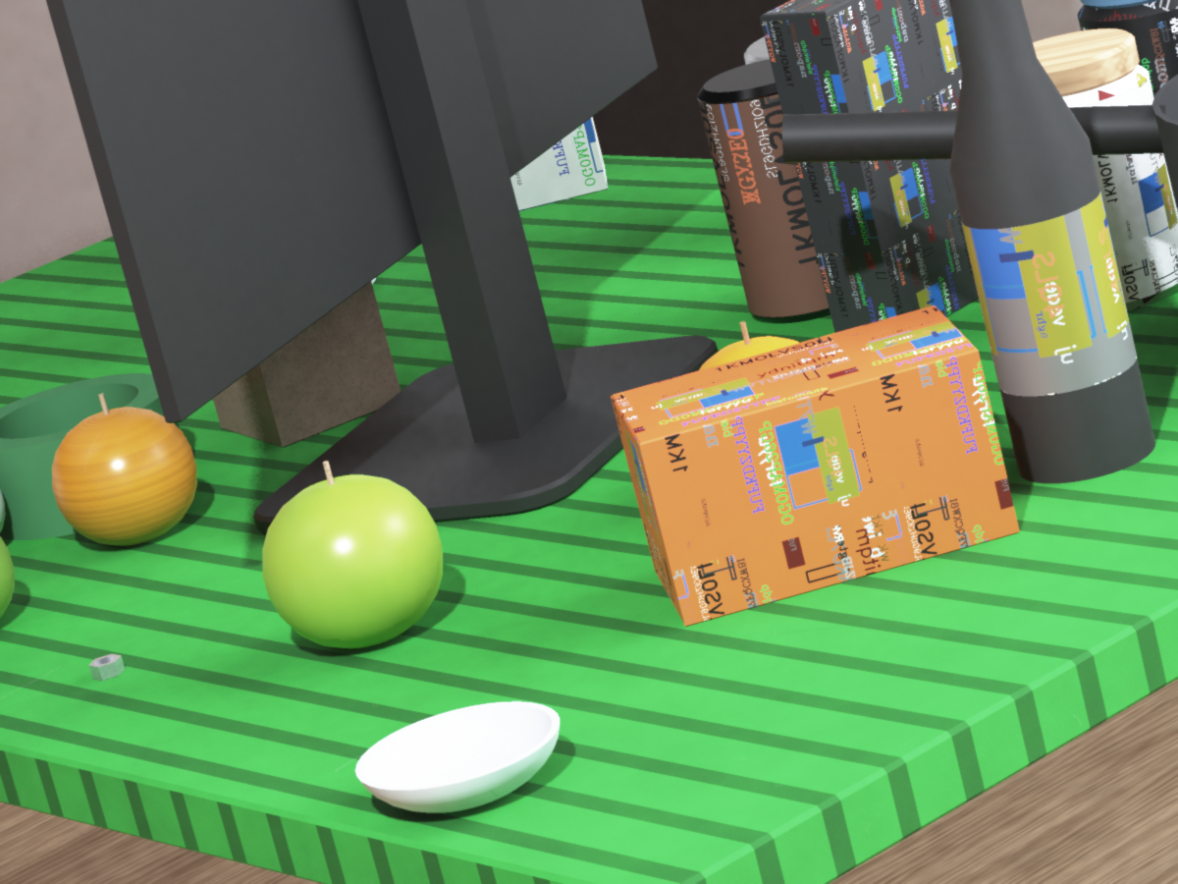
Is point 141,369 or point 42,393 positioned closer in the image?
point 42,393

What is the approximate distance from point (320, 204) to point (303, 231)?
0.069 ft

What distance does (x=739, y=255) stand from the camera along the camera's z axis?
227.6cm

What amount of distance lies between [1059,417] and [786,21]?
323 mm

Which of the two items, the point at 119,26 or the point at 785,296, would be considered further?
the point at 785,296

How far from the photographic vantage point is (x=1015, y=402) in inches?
76.06

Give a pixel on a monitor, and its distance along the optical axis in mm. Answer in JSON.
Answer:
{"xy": [343, 181], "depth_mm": 2084}

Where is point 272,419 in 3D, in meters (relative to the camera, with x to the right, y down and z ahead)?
(-0.159, -0.011, 2.279)

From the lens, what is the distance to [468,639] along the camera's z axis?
192.6 cm

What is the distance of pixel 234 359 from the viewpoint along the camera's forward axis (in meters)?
1.986

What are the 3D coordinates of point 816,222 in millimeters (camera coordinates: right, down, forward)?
(110, -106, 2197)

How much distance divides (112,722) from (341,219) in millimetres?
278

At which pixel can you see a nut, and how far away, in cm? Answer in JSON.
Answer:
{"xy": [106, 667], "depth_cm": 199.3}

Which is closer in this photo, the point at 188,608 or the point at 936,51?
the point at 188,608

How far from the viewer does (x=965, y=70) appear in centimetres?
190.0

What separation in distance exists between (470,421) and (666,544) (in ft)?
1.052

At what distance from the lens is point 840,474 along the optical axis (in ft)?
6.121

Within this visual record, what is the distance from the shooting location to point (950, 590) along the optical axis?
6.028 ft

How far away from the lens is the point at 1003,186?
189.3cm
